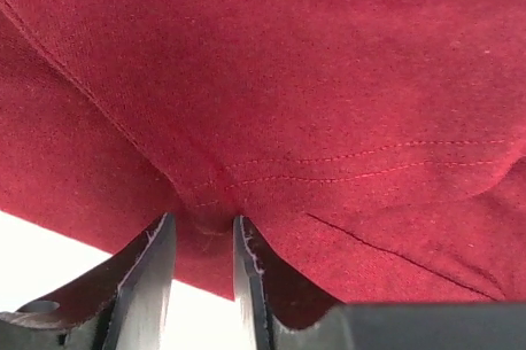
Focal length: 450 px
The approach depth from the fingertips to the maroon cloth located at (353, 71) is about 0.6 inches.
Relative to the gripper, the maroon cloth is on the right.
